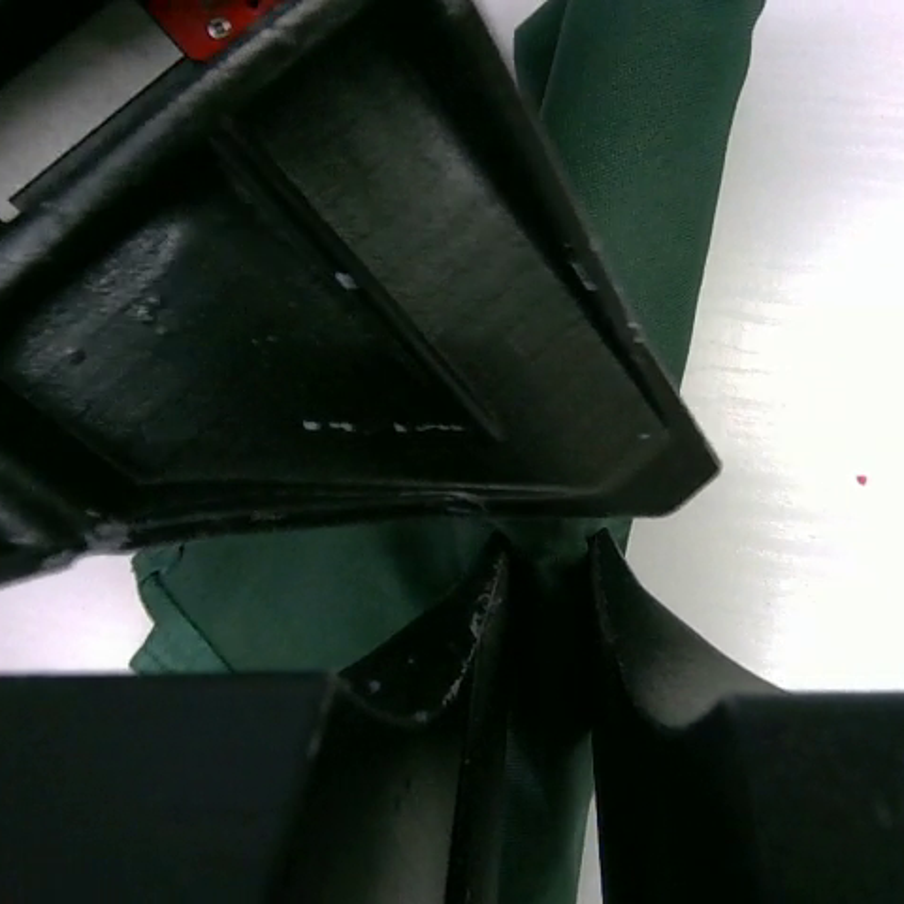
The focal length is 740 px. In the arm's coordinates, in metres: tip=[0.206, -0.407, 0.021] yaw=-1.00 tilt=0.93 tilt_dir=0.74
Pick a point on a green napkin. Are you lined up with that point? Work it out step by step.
Green napkin: at (633, 80)
Where the gripper would land, going straight down: (546, 547)
Offset right in the image ≈ 0.020 m
Offset up in the image ≈ 0.089 m
Image right, in the arm's axes = (cos(yaw), sin(yaw)) = (cos(-1.00), sin(-1.00)) = (0.540, -0.841)
Image up, in the arm's axes = (-sin(yaw), cos(yaw)) = (0.841, 0.540)
Move = offset right * image right + offset up * image up = 0.020 * (0.540, -0.841) + 0.089 * (0.841, 0.540) = (0.086, 0.031) m
Goal = tip + move = (0.206, -0.407) + (0.086, 0.031) = (0.292, -0.376) m
Distance to move = sqrt(0.086^2 + 0.031^2) = 0.091 m
Lined up (within 0.02 m)? 0.091 >= 0.02, so no
